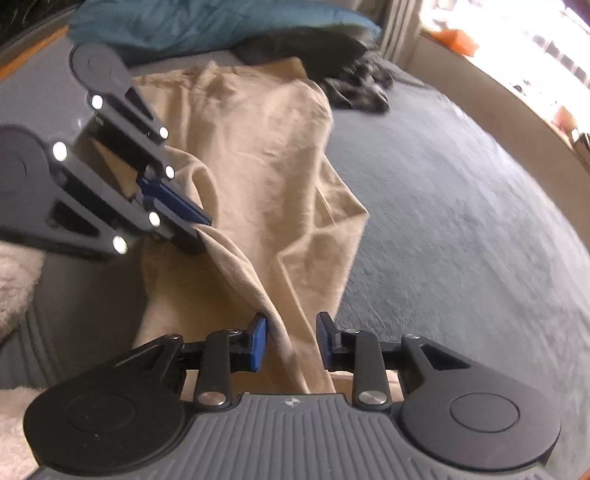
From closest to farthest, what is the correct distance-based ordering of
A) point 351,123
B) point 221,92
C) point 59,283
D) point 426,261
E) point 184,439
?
1. point 184,439
2. point 59,283
3. point 426,261
4. point 221,92
5. point 351,123

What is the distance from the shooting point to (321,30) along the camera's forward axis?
51.5 centimetres

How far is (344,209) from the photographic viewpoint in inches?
11.49

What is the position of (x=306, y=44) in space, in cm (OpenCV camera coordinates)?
(2.8, -48.0, 50.1)

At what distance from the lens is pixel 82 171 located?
106 millimetres

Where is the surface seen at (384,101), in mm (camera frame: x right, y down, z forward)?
(187, -315, 488)

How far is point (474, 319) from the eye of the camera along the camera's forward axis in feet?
0.91

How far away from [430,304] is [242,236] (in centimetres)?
21.3

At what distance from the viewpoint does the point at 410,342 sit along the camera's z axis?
0.277 feet

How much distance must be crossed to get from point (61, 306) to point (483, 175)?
0.72 m

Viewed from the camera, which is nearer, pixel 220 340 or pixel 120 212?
pixel 220 340

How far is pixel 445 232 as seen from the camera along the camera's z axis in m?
0.34

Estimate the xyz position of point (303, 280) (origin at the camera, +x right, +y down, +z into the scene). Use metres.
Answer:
(0.007, 0.019, 0.201)

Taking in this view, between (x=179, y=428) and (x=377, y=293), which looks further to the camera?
(x=377, y=293)

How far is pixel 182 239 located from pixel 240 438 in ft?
0.47

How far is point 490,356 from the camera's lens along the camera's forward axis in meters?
0.26

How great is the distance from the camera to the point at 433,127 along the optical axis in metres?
0.53

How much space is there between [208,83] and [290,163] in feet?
0.85

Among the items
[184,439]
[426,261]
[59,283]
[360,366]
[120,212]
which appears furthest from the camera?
[426,261]

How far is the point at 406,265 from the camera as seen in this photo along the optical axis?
0.981ft

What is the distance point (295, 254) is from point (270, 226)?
0.06 metres

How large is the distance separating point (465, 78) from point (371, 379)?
1.60m

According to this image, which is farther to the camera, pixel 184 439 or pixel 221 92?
pixel 221 92
